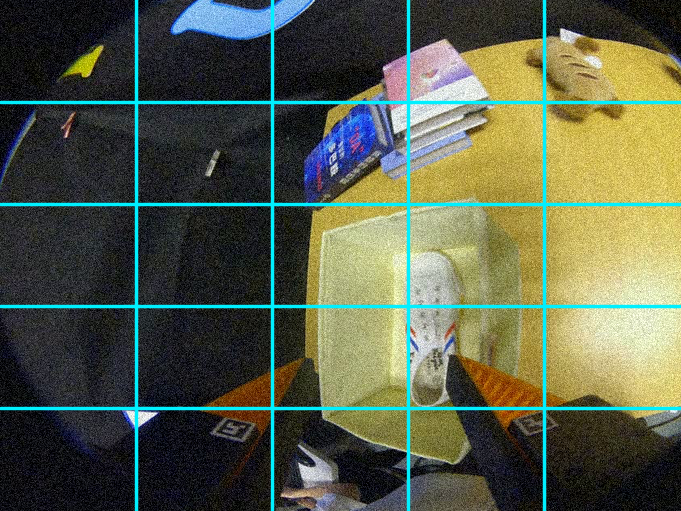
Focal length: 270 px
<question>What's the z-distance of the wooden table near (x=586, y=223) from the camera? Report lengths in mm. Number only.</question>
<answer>227</answer>
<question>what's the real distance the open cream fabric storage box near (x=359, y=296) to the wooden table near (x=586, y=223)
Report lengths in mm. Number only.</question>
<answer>328</answer>
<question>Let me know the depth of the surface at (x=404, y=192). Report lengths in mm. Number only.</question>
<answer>455</answer>
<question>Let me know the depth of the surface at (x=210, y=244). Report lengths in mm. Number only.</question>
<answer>848</answer>
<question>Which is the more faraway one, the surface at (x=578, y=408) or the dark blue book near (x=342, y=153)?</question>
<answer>dark blue book near (x=342, y=153)</answer>
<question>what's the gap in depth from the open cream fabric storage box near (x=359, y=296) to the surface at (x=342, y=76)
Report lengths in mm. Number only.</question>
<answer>214</answer>
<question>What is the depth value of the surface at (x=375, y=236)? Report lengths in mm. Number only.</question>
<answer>314</answer>
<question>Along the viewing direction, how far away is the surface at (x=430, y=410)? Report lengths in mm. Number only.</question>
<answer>276</answer>
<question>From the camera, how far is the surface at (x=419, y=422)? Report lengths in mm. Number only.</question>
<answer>246</answer>
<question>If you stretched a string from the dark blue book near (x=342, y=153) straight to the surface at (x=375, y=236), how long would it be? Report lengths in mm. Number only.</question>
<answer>284</answer>
